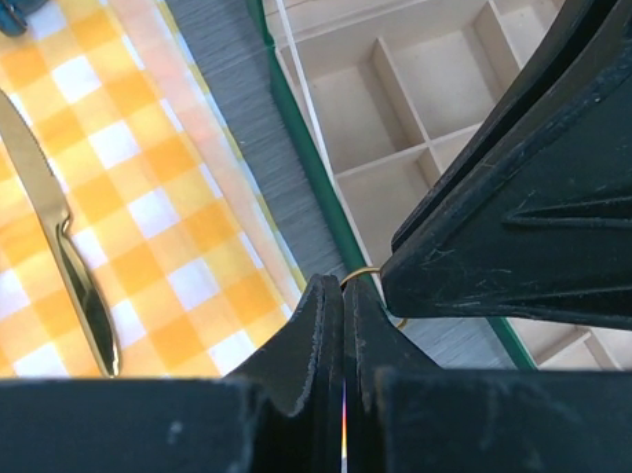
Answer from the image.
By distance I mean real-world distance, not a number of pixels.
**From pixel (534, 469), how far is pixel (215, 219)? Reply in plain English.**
~32.8 cm

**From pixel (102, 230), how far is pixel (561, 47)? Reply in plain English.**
~30.1 cm

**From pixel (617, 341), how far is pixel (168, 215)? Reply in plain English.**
~30.4 cm

